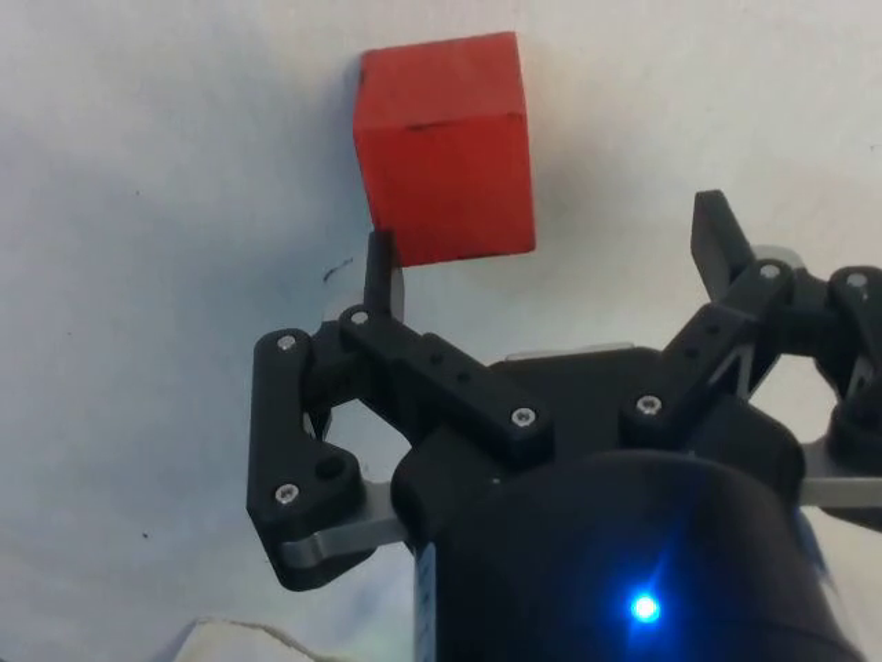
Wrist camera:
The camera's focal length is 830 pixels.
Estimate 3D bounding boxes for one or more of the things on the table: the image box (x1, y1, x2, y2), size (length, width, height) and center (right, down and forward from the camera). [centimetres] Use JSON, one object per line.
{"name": "red cube", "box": [354, 33, 535, 266], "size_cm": [4.9, 4.8, 5.0], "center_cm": [0.2, -5.8, 26.6]}

